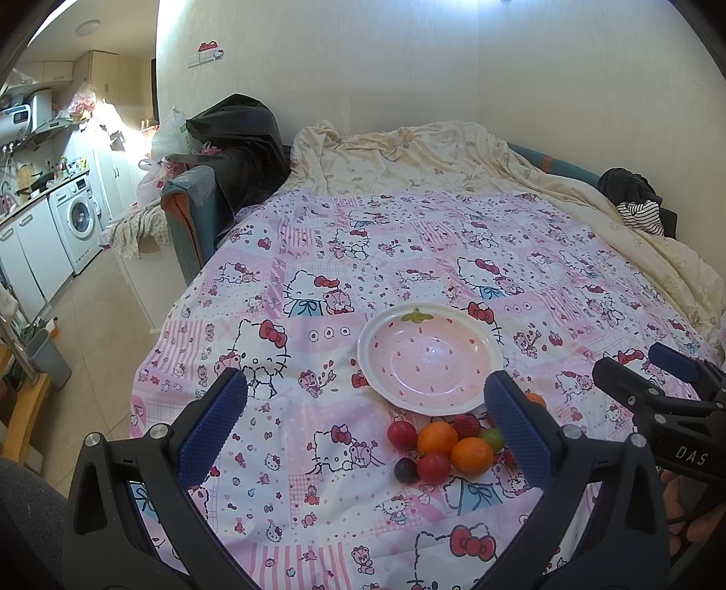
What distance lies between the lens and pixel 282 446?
0.823 feet

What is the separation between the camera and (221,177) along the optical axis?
60.2 centimetres

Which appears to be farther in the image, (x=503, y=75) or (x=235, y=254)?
(x=503, y=75)

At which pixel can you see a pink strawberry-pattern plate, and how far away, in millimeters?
(370, 345), 378 millimeters

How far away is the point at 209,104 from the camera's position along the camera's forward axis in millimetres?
1153

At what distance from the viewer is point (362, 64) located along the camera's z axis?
1.252m

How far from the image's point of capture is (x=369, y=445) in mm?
265

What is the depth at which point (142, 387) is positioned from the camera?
0.245 metres

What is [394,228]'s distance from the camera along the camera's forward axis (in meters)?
0.667

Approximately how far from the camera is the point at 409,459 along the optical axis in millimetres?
242

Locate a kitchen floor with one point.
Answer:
(90, 327)

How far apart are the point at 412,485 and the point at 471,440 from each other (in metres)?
0.074

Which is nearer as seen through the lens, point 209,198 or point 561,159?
point 209,198

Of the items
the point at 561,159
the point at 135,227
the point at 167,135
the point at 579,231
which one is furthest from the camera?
the point at 561,159

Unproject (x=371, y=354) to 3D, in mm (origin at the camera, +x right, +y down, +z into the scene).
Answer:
(9, 85, 369)

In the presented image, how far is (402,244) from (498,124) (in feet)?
4.667

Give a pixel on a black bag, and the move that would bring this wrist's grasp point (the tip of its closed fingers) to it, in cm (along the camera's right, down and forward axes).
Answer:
(235,136), offset (-55.0, -69.2, 83.7)

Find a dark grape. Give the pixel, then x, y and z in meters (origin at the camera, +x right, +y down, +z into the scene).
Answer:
(406,470), at (0.041, 0.174, 0.230)

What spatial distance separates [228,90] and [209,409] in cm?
174.8

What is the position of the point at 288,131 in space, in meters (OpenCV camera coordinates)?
(-0.437, -0.917, 1.376)

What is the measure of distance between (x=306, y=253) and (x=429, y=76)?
1587mm
